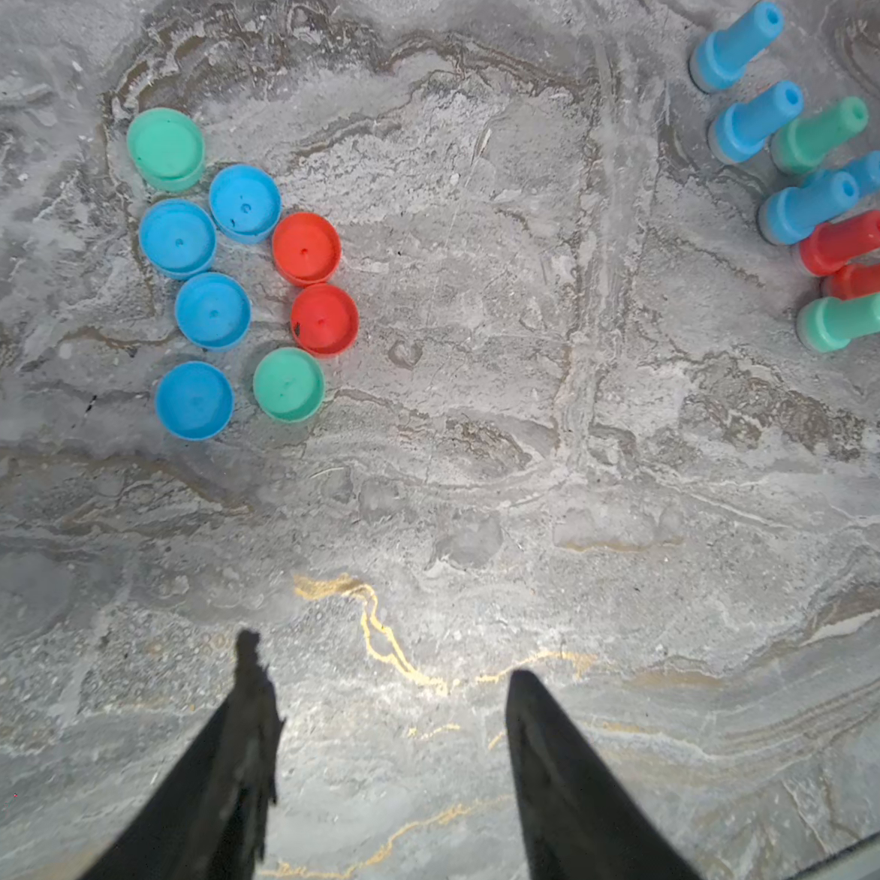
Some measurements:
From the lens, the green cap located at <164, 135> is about 188mm away.
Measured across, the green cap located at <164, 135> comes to 26mm.
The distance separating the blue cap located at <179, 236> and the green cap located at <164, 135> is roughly 36mm.
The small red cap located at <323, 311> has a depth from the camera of 196mm.
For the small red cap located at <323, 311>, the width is 26mm.
